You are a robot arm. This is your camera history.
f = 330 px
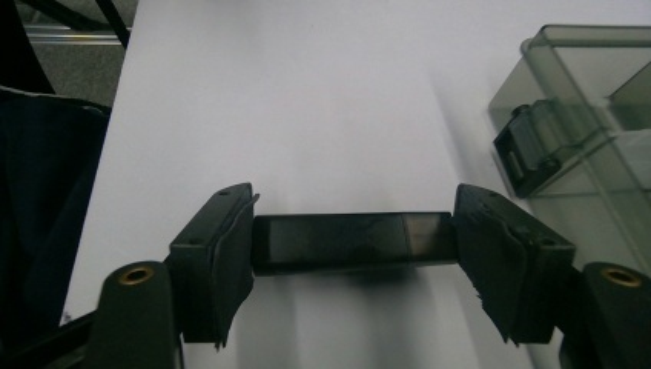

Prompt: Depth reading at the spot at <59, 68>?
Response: The depth is 1.082 m.

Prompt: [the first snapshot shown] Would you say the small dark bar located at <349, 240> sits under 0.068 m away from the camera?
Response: nope

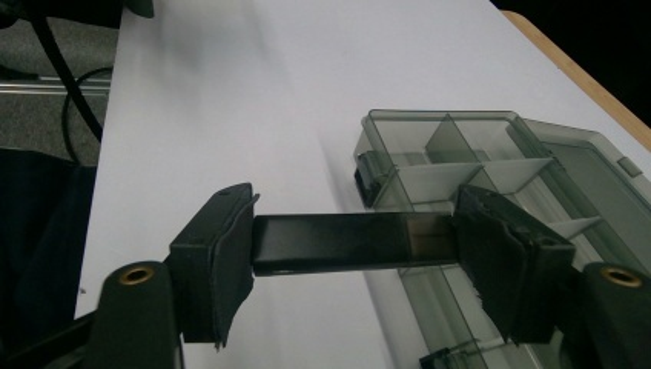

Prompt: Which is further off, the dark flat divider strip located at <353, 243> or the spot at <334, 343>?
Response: the spot at <334, 343>

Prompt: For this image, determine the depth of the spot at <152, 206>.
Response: Approximately 0.191 m.

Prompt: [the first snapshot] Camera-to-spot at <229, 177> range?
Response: I'd estimate 0.128 m.

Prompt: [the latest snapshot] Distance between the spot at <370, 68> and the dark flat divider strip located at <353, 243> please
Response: I get 0.280 m.

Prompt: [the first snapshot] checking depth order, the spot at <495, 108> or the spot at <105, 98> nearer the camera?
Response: Going with the spot at <495, 108>.

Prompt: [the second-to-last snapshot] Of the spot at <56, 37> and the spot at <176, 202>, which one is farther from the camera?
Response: The spot at <56, 37> lies farther out.

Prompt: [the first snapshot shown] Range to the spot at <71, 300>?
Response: The spot at <71, 300> sits about 0.103 m away.

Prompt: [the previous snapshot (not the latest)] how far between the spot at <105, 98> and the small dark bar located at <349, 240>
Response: Just about 1.212 m.

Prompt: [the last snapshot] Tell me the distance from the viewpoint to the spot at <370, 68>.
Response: Close to 0.331 m.

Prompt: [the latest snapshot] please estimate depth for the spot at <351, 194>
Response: The spot at <351, 194> sits about 0.228 m away.

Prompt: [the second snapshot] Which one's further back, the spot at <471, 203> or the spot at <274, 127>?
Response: The farther one is the spot at <274, 127>.

